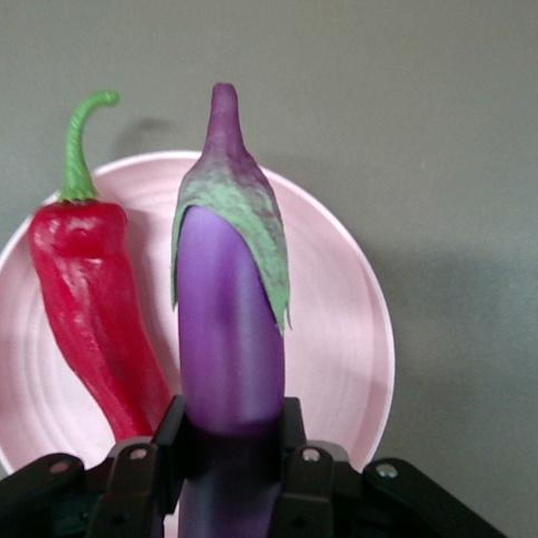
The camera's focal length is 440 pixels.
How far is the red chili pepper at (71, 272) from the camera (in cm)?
18.5
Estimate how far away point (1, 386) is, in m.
0.212
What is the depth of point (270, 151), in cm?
22.4
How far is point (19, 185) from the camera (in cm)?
22.8
